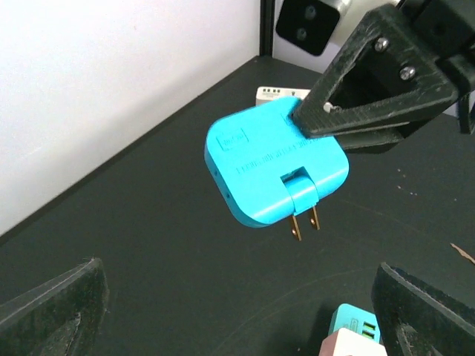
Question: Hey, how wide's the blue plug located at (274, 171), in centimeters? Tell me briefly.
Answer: 5.5 cm

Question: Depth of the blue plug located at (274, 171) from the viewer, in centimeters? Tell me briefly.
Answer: About 14.0 cm from the camera.

